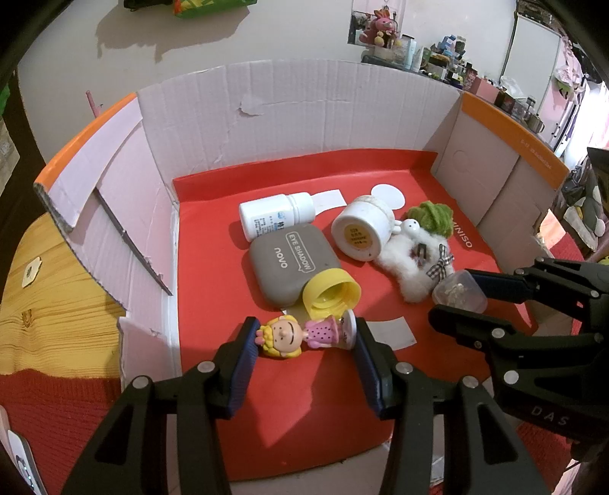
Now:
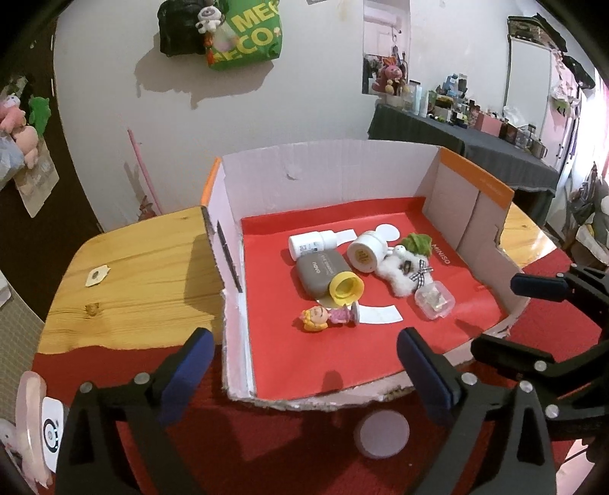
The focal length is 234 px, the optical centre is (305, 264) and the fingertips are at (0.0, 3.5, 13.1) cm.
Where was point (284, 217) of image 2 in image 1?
[238, 173]
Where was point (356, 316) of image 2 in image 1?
[349, 337]
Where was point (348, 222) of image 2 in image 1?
[332, 180]
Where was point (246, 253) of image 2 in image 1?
[181, 229]
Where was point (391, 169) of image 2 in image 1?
[395, 111]
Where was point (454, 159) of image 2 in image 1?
[484, 110]
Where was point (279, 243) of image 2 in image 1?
[229, 211]
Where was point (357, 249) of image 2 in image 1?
[349, 225]
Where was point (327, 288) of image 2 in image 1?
[299, 295]
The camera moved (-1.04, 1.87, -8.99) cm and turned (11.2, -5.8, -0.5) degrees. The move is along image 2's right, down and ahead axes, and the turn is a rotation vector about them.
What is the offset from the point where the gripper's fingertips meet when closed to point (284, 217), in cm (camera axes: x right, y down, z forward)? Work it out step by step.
In image 1: (238, 173)
Lens distortion: too large to triangulate
Depth by eye ≈ 27.7 cm
Right of the camera = (x - centre x) · depth / focal length = (284 - 305) · 27.7 / 234 = -2.5 cm
Down from the camera = (y - centre y) · depth / focal length = (217 - 264) · 27.7 / 234 = -5.6 cm
Offset = (right, down, depth) - fingertips = (-2.5, -5.6, 27.7) - (0.0, 3.5, 13.1) = (-2.5, -9.1, 14.6) cm
Between the fingers? no
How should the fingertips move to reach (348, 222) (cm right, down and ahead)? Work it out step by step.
In image 1: (332, 180)
Lens distortion: small
Without the rotation = (332, 180) rotated by (-11.2, 5.8, 0.5) degrees = (355, 228)
Parallax in x = 355 - 348 = 7 px, too small to triangulate
Depth by eye ≈ 29.7 cm
Right of the camera = (x - centre x) · depth / focal length = (348 - 305) · 29.7 / 234 = 5.5 cm
Down from the camera = (y - centre y) · depth / focal length = (222 - 264) · 29.7 / 234 = -5.3 cm
Offset = (right, down, depth) - fingertips = (5.5, -5.3, 29.7) - (0.0, 3.5, 13.1) = (5.5, -8.8, 16.6) cm
Between the fingers? no
